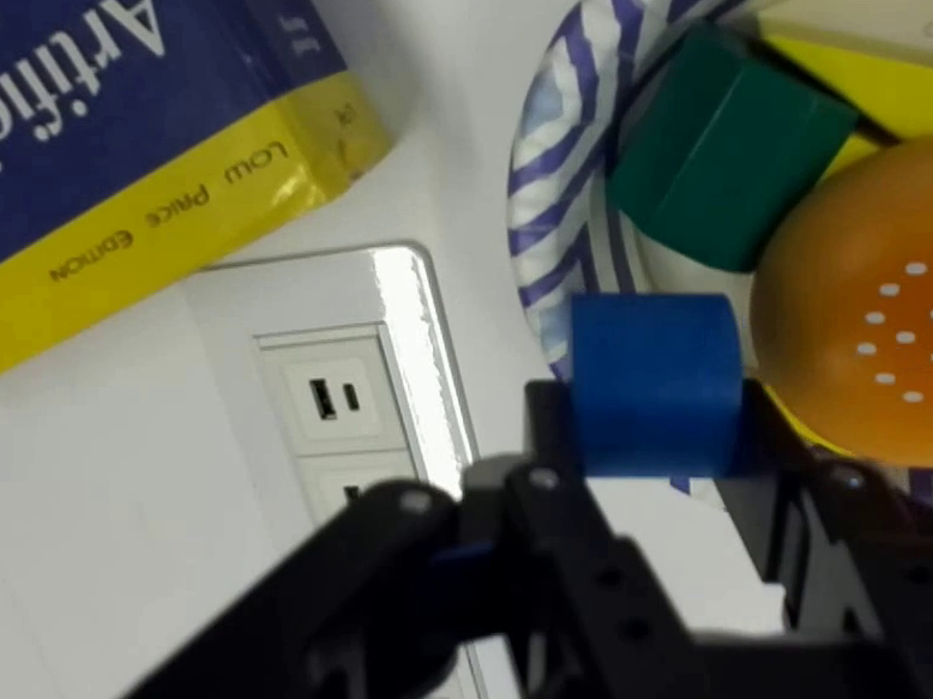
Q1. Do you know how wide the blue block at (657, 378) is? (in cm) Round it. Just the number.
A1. 3

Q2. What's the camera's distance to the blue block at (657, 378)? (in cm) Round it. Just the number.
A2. 15

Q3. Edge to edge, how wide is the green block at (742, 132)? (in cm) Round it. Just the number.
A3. 4

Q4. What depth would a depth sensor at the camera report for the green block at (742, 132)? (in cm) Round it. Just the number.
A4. 17

